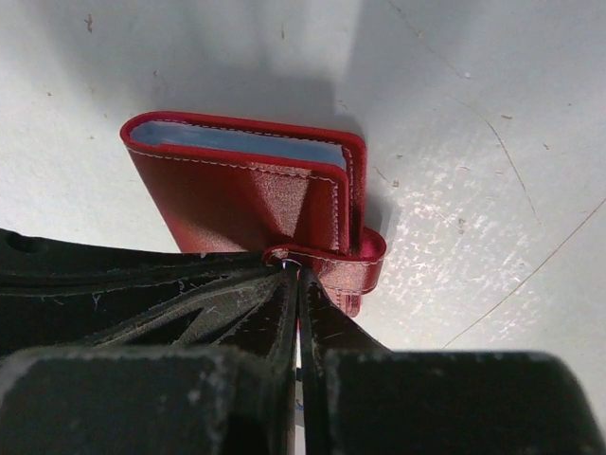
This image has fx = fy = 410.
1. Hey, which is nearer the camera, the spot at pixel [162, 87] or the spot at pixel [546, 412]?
the spot at pixel [546, 412]
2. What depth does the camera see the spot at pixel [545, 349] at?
17.2 centimetres
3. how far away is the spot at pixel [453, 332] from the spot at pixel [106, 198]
17.0 centimetres
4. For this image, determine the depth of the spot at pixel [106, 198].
18.7 centimetres
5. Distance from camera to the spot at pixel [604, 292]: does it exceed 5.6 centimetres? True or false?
true
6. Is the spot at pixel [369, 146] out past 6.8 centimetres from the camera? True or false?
true
